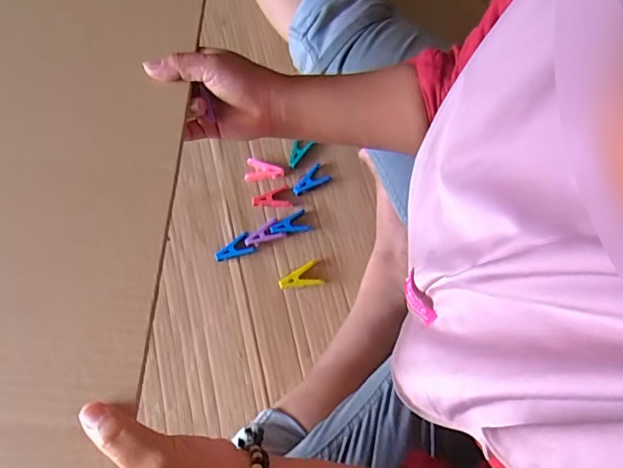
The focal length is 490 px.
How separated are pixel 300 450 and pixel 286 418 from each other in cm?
4.3

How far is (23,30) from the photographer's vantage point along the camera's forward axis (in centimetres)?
58.7

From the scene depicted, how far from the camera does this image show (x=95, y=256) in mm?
356

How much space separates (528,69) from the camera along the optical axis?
0.838 feet

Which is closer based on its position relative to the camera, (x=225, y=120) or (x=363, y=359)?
(x=225, y=120)

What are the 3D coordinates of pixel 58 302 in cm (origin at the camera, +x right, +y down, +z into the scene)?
(-17.5, 4.8, 34.0)

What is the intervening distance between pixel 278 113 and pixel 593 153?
0.903 ft

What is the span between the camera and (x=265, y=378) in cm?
59.7

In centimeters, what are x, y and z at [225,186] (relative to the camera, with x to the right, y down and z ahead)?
(-11.7, -6.4, 67.2)

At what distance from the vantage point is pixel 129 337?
1.100 feet

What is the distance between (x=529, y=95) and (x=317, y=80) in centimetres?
23.0

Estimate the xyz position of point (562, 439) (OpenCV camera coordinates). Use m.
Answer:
(0.101, 0.082, 0.198)

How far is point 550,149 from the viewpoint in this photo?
25.1cm

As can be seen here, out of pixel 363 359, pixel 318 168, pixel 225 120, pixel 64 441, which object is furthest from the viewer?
pixel 318 168

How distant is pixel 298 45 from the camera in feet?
2.144

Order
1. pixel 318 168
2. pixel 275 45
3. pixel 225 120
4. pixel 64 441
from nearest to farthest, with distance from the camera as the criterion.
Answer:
1. pixel 64 441
2. pixel 225 120
3. pixel 318 168
4. pixel 275 45

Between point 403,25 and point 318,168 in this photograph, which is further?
point 318,168

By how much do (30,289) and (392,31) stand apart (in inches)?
18.57

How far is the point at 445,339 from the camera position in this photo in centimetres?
32.1

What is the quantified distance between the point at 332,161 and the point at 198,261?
0.751 ft

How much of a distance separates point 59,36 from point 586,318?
0.662m

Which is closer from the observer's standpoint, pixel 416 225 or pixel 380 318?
pixel 416 225

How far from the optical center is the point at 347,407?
0.459 metres
